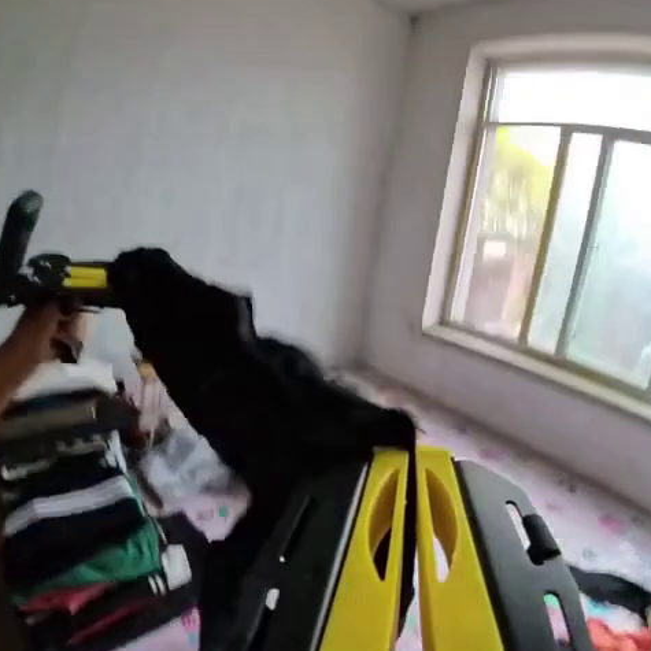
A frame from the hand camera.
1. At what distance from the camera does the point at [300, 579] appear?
6.5cm
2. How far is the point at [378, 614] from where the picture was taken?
5.5cm
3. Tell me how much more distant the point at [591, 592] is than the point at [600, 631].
18.9cm
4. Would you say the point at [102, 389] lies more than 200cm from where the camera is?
nope
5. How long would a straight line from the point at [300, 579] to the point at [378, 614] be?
1.8cm
